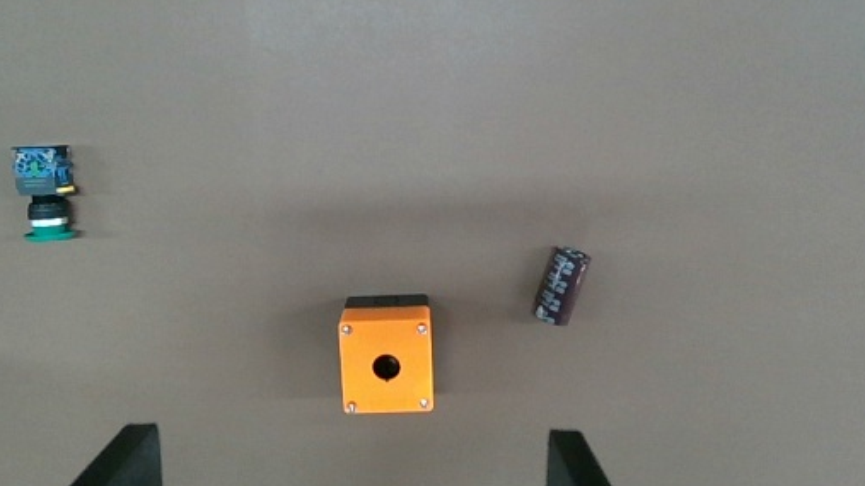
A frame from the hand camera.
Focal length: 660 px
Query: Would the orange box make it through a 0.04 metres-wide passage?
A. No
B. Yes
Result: A.
